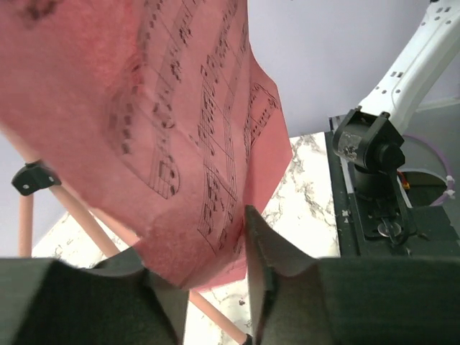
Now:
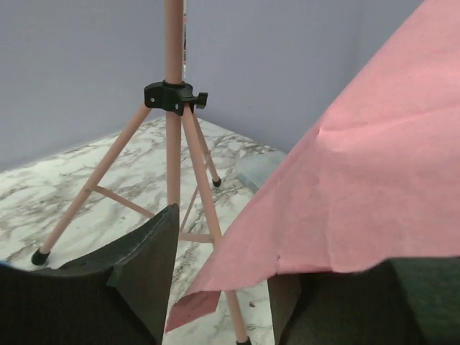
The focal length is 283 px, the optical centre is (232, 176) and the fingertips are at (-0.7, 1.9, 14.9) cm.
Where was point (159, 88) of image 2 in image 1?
[25, 172]
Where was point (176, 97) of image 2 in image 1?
[44, 171]
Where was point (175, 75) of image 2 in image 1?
[31, 153]
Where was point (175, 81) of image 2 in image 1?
[34, 159]
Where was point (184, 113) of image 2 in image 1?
[62, 181]
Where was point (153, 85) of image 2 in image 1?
[18, 174]
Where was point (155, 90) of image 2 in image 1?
[23, 177]
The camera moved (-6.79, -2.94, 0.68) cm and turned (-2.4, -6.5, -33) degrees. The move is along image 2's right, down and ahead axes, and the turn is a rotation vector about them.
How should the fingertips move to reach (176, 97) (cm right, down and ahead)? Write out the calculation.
In image 1: (44, 171)
Lens distortion: small
Corrected for the turn = (44, 171) rotated by (2.4, 6.5, 33) degrees = (118, 73)
Parallax in x = 118 - 176 = -58 px
Pixels from centre = 118 - 232 = -114 px
Depth = (focal length × move right - pixels from centre × move ahead) / parallax = (283 × (-6.79) - (-114) × 0.68) / (-58) = (-1921.57 - (-77.52)) / (-58) = -1844.05 / (-58) = 31.8 cm
Right of the camera = (x - centre x) × depth / focal length = (176 - 232) × 31.8 / 283 = -6.3 cm
Down from the camera = (y - centre y) × depth / focal length = (97 - 176) × 31.8 / 283 = -8.9 cm
Offset = (right, down, depth) - fingertips = (-6.3, -8.9, 31.8) - (-0.7, 1.9, 14.9) = (-5.6, -10.8, 16.9) cm
Between the fingers? no
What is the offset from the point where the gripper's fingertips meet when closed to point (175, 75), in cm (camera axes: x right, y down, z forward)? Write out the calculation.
In image 1: (31, 153)
Lens distortion: small
Corrected for the turn = (31, 153) rotated by (2.4, 6.5, 33) degrees = (117, 52)
Parallax in x = 117 - 175 = -58 px
Pixels from centre = 117 - 232 = -115 px
Depth = (focal length × move right - pixels from centre × move ahead) / parallax = (283 × (-6.79) - (-115) × 0.68) / (-58) = (-1921.57 - (-78.2)) / (-58) = -1843.37 / (-58) = 31.8 cm
Right of the camera = (x - centre x) × depth / focal length = (175 - 232) × 31.8 / 283 = -6.4 cm
Down from the camera = (y - centre y) × depth / focal length = (75 - 176) × 31.8 / 283 = -11.3 cm
Offset = (right, down, depth) - fingertips = (-6.4, -11.3, 31.8) - (-0.7, 1.9, 14.9) = (-5.7, -13.2, 16.9) cm
Between the fingers? no
